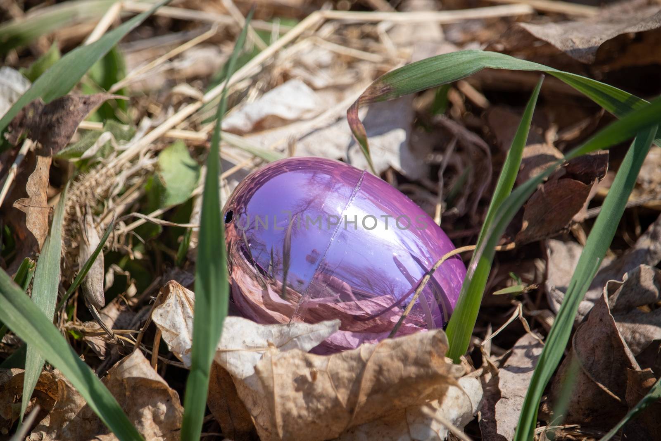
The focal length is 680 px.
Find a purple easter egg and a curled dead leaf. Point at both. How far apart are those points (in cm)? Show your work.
Purple easter egg: at (336, 252), depth ≈ 14.0 cm
Curled dead leaf: at (53, 120), depth ≈ 17.5 cm
Difference in the image plane ≈ 7.9 cm
Depth difference = 17.5 − 14.0 = 3.5 cm
Straight-line distance = √(difference in the image plane² + depth difference²) = √(7.9² + 3.5²) = 8.6 cm
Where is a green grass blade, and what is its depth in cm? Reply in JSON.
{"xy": [483, 265], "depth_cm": 13.0}
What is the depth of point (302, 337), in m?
0.14
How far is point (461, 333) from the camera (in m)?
0.14
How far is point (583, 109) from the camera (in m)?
0.21
